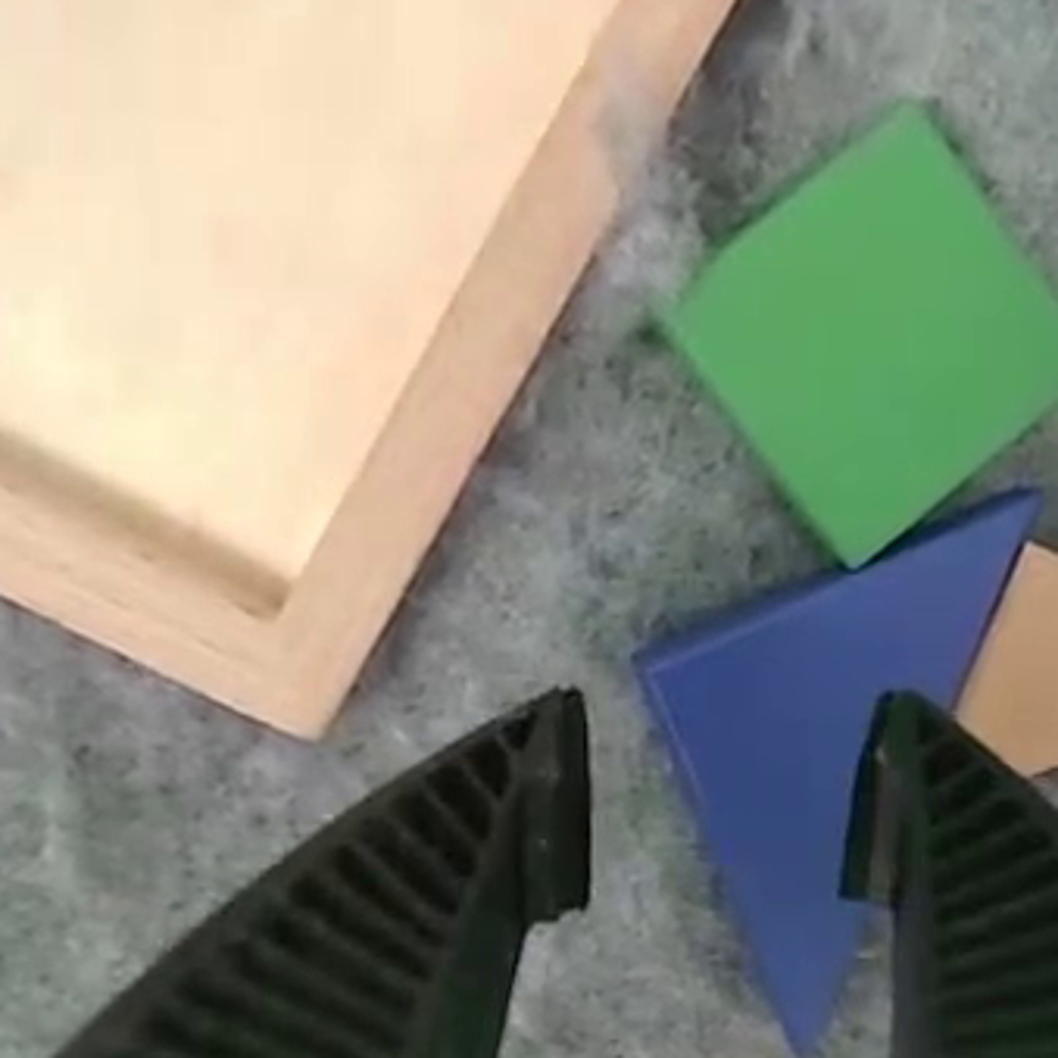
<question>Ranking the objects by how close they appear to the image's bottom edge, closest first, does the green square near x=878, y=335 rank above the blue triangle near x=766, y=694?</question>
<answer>No.</answer>
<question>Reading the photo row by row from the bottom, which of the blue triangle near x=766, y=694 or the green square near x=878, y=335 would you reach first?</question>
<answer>The blue triangle.</answer>
